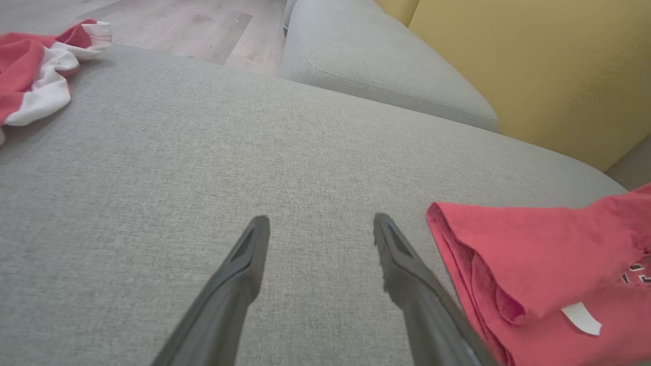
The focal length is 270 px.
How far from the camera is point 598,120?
62.5 cm

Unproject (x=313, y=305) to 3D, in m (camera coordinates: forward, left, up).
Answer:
(0.153, 0.007, -0.072)

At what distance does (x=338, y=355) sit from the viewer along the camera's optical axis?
0.14 m

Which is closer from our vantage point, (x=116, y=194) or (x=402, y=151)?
(x=116, y=194)

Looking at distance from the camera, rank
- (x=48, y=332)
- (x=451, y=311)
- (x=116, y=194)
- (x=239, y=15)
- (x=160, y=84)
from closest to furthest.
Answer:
(x=451, y=311) → (x=48, y=332) → (x=116, y=194) → (x=160, y=84) → (x=239, y=15)

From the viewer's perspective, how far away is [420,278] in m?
0.07

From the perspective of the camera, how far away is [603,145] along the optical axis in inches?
26.35

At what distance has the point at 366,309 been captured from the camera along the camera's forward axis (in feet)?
0.53

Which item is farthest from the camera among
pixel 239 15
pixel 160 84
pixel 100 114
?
pixel 239 15

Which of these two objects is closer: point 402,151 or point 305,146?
point 305,146

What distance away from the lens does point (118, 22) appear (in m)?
1.32

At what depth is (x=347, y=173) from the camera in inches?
9.66

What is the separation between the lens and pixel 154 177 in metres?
0.19

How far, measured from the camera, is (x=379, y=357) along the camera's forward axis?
144 mm

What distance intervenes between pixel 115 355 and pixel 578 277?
30.3 centimetres

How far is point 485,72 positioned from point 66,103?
1023mm

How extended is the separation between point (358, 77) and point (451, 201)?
441 mm

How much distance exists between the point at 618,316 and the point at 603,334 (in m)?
0.04

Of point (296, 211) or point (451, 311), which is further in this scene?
point (296, 211)

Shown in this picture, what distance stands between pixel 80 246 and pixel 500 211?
1.012ft

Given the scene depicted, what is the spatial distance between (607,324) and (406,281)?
22.5 centimetres

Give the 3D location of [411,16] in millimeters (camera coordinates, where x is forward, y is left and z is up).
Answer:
(1532, -474, 922)

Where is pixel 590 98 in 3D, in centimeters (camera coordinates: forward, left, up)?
(60.1, -59.8, 19.1)
